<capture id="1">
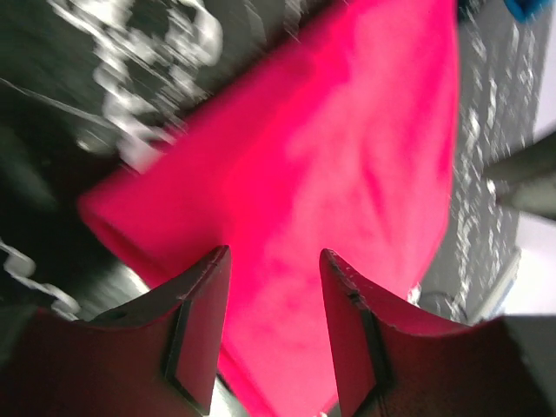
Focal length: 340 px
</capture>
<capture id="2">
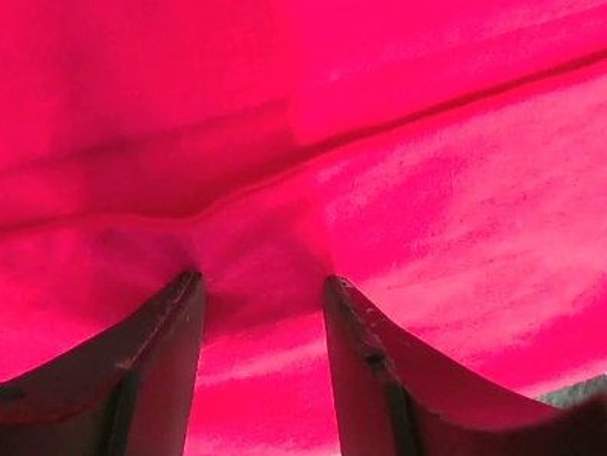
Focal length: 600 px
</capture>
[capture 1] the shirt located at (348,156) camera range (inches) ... 7.6
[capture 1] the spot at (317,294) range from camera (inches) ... 7.7
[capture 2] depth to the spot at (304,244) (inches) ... 5.9
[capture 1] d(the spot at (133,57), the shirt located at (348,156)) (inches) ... 4.7
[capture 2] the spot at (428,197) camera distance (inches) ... 5.8
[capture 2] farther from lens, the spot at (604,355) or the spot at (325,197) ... spot at (604,355)
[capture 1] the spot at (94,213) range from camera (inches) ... 5.1
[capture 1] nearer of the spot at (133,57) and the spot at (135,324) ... spot at (135,324)
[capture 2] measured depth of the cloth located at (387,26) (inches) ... 5.1
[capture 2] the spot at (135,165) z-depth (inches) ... 5.3
